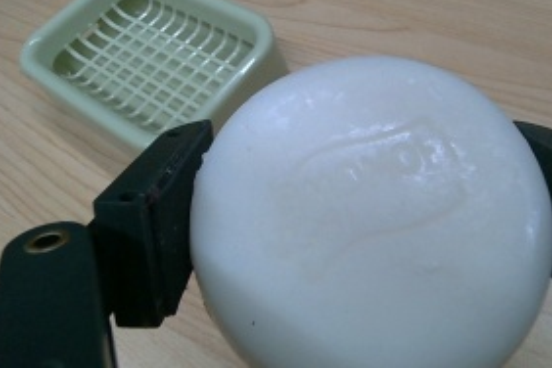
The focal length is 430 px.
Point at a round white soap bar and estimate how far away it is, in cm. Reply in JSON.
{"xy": [372, 237], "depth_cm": 6.9}
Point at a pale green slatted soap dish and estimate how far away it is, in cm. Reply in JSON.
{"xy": [153, 55], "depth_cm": 22.4}
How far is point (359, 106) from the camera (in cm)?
7.8
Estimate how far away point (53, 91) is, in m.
0.199
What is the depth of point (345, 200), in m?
0.072
